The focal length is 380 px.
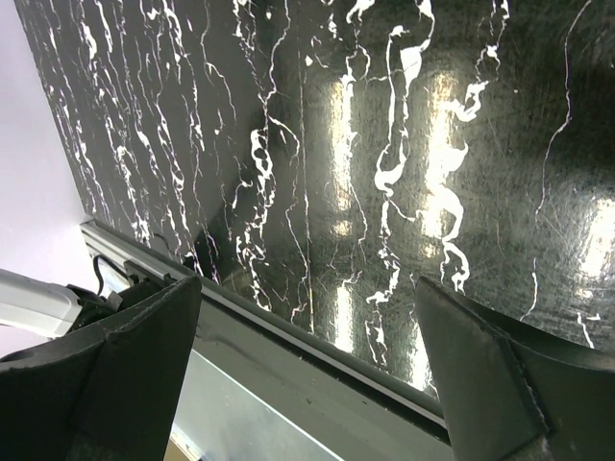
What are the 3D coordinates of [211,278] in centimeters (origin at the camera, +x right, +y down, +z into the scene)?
(-12.9, 5.6, 48.7)

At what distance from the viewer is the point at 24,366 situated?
0.063m

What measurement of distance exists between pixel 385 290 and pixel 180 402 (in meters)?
0.659

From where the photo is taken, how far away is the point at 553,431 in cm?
6.6

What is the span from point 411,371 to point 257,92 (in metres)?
0.267

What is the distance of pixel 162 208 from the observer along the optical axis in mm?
507

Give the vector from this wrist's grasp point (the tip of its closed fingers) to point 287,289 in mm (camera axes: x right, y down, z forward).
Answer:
(-22, 37, 237)

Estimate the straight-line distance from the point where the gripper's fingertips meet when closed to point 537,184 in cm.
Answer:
14.3

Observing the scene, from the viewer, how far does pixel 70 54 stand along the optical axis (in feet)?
1.701

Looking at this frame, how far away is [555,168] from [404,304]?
145mm

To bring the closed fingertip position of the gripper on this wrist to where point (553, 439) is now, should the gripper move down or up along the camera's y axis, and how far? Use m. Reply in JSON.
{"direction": "down", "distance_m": 0.018}

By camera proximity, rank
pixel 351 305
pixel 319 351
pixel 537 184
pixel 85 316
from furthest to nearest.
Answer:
1. pixel 85 316
2. pixel 319 351
3. pixel 351 305
4. pixel 537 184

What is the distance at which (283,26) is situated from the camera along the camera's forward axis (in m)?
0.271

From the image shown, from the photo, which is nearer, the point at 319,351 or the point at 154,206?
the point at 319,351

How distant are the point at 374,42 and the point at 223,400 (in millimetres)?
573

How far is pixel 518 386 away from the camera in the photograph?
7.5 centimetres

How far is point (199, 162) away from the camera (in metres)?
0.407

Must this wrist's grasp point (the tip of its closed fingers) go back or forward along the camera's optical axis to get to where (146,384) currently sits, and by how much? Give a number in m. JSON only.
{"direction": "back", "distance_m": 0.050}

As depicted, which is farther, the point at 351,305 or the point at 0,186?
the point at 0,186

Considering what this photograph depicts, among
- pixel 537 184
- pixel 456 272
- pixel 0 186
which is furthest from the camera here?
pixel 0 186

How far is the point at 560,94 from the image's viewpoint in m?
0.181

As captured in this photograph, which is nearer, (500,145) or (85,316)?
(500,145)

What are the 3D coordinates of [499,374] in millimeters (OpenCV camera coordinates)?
(42, 31, 83)

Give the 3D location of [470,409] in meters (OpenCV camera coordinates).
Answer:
(0.042, 0.046, 0.098)

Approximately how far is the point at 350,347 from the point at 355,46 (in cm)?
25.5

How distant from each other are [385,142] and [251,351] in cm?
33.8

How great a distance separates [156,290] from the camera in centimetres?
58.5
